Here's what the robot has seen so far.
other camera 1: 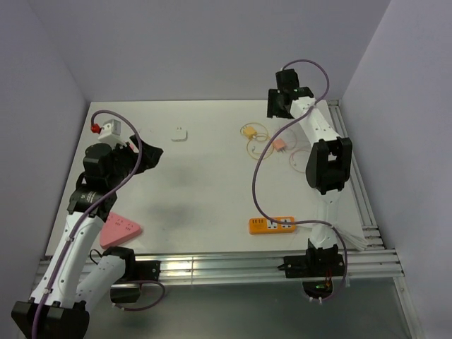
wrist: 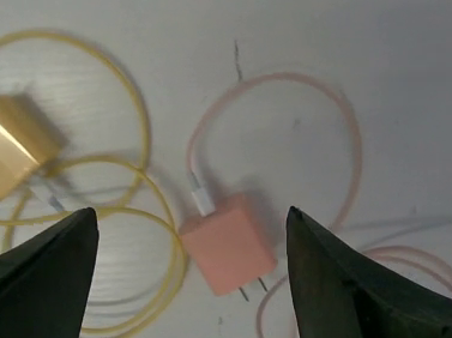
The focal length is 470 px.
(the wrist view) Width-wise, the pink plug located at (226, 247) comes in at 4cm.
